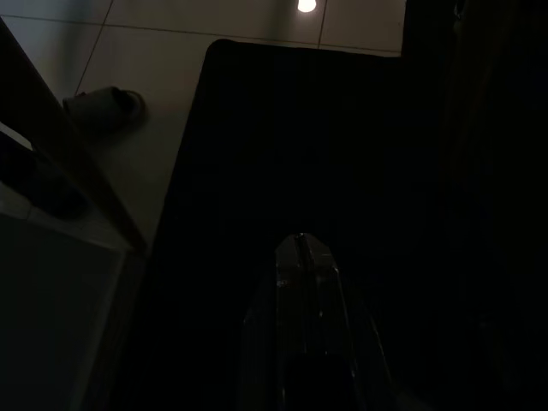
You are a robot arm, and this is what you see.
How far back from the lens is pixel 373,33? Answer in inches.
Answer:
about 36.4 in
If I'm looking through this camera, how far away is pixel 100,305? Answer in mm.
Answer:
about 647 mm
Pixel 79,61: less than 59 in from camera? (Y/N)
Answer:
Y
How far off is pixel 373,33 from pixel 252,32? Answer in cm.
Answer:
about 33.7 cm
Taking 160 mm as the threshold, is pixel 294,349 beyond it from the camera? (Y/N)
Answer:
N
